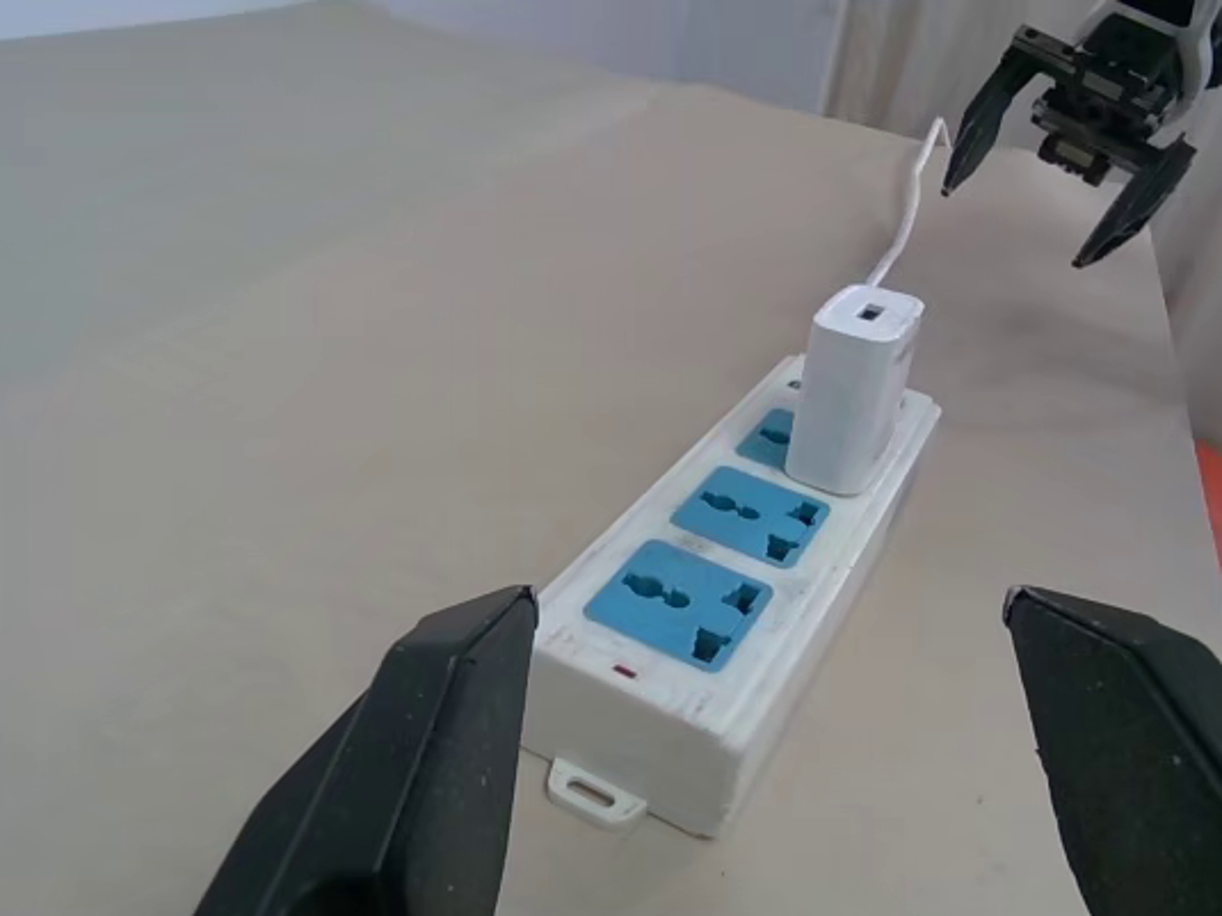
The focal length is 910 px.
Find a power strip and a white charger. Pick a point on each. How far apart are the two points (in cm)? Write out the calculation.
Power strip: at (686, 633), depth: about 19.3 cm
White charger: at (862, 336), depth: about 22.0 cm
Gap in the image plane: about 8.2 cm
Depth gap = 22.0 - 19.3 = 2.7 cm
Straight-line distance = sqrt(gap in the image plane^2 + depth gap^2) = sqrt(8.2^2 + 2.7^2) = 8.6 cm
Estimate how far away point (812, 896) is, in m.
0.187
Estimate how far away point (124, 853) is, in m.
0.171
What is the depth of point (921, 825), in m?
0.204
